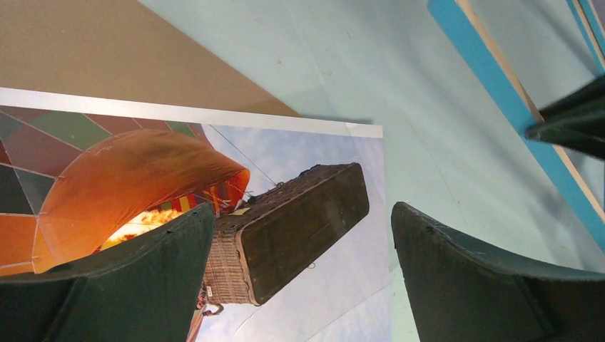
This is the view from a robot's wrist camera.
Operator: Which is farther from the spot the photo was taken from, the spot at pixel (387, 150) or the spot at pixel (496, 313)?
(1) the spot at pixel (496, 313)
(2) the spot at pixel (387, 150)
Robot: 2
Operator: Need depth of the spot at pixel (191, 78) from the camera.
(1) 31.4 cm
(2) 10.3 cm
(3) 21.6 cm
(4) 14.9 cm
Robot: 1
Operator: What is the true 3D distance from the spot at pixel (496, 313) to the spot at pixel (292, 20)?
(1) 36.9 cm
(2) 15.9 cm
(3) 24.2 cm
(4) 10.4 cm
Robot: 1
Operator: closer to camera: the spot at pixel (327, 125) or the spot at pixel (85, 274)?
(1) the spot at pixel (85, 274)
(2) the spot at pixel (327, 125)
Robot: 1
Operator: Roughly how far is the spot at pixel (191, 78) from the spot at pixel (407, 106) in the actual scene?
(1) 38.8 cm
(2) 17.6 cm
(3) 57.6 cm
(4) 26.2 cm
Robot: 4
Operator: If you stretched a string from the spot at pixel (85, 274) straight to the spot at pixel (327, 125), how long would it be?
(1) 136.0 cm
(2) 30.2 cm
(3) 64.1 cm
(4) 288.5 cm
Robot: 2
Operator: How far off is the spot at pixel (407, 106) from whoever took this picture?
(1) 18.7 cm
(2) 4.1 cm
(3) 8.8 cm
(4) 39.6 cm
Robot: 4
